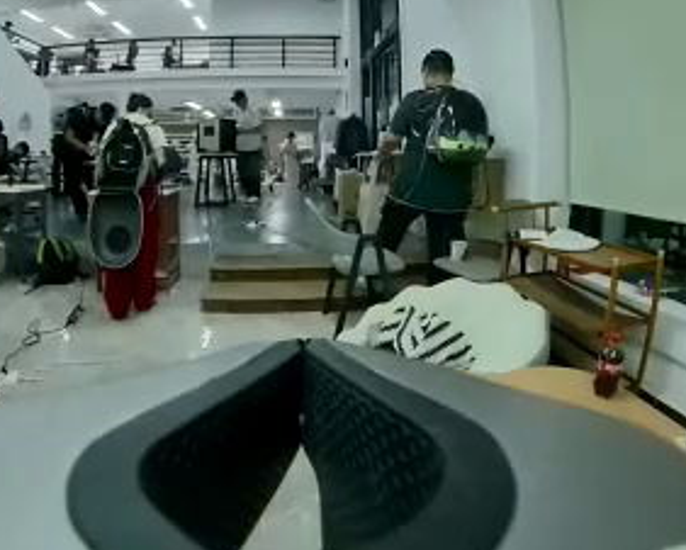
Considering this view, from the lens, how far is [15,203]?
2333 millimetres

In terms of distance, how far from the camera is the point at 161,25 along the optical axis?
3882 millimetres

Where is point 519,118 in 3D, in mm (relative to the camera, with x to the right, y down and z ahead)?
(1117, -898, 2029)

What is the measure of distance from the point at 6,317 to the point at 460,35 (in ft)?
12.996

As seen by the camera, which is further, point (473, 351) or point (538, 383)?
point (473, 351)

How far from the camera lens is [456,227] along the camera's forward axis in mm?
2230

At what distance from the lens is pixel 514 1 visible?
176.0 centimetres

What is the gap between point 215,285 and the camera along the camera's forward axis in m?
2.629

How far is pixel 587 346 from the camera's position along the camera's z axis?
163.2 cm

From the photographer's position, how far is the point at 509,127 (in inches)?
84.57

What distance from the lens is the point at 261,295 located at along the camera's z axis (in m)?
2.535

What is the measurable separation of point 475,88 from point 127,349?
9.504 feet

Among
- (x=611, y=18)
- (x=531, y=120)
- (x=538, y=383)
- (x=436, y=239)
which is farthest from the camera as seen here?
(x=436, y=239)

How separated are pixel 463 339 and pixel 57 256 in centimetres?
291.4

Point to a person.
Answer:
[436, 164]

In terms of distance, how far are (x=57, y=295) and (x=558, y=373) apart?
9.937ft

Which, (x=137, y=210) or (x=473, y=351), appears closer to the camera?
(x=473, y=351)

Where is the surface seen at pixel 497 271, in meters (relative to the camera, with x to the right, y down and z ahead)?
(0.801, 0.008, 1.908)
